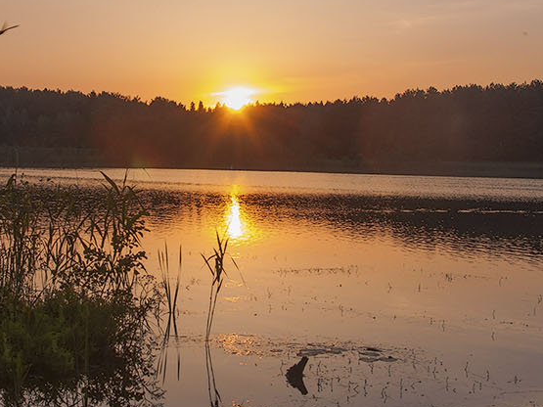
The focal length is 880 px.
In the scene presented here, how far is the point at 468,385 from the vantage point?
12.7 metres

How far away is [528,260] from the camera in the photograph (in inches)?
1053

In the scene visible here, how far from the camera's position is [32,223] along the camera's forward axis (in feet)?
50.3

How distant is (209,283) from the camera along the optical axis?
2082cm

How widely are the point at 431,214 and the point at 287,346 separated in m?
30.1

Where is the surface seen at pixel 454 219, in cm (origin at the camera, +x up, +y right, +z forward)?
(-65, 825, 4098)

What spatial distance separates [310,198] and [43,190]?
116ft

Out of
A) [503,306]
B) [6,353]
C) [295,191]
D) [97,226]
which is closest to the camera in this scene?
[6,353]

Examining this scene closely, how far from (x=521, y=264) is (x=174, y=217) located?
15618 mm

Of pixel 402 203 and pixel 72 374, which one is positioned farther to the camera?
pixel 402 203

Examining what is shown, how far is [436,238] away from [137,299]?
60.7 feet

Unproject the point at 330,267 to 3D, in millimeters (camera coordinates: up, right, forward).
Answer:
(-1703, 1556, 24348)

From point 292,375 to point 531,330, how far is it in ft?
20.3

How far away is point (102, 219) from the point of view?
15.4 metres

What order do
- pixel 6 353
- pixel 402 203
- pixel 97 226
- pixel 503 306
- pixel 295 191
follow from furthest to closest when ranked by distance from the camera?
pixel 295 191, pixel 402 203, pixel 503 306, pixel 97 226, pixel 6 353

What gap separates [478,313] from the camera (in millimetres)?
18409

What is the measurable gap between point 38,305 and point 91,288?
2.90 ft

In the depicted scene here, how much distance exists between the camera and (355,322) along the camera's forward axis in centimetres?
1699

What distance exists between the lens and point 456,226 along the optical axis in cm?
3735

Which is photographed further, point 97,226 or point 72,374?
point 97,226

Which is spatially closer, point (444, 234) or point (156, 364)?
point (156, 364)

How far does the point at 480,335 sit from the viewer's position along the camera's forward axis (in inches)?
640

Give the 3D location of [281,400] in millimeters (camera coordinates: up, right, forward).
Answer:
(-2506, 101, 11606)
